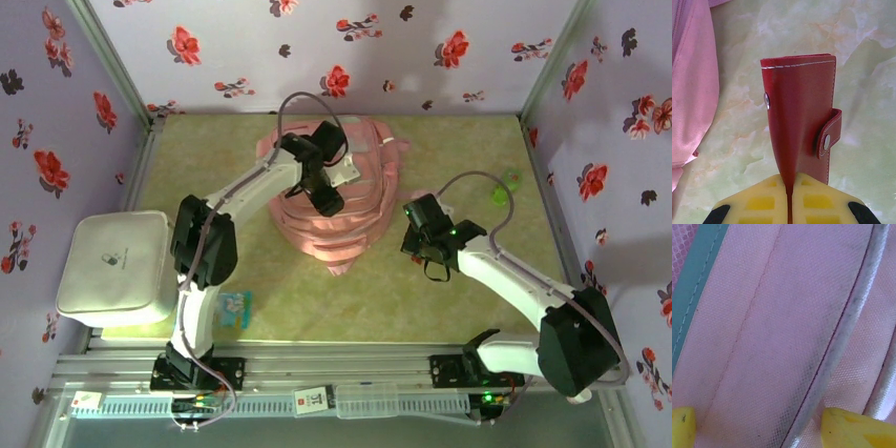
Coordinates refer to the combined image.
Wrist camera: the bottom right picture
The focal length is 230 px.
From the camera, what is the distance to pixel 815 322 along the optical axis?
3.35 inches

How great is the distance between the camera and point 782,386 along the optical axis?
0.289 ft

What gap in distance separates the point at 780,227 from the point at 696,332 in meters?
0.051

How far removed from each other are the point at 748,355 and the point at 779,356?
0.012 meters

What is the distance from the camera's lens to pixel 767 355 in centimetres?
8.8

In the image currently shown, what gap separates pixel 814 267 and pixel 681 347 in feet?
0.196

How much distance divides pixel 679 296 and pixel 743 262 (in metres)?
0.028

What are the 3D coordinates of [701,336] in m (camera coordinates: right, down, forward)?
(-0.032, 0.000, 0.087)

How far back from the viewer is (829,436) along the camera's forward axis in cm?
8.7

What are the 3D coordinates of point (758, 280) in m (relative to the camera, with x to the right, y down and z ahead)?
(-0.010, -0.021, 0.088)

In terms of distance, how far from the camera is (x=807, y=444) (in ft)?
0.325

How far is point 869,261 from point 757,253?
3.9 centimetres

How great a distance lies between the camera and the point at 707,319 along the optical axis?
8.6 centimetres

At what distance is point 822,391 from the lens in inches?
3.37

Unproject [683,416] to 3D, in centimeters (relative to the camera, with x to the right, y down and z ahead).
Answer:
(-3.5, 2.9, 7.8)

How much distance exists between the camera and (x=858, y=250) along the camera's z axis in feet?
0.269

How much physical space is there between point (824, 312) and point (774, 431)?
0.160ft

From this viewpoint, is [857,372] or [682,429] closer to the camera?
[682,429]

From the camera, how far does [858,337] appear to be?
0.093 meters

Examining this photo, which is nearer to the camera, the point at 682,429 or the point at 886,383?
the point at 682,429
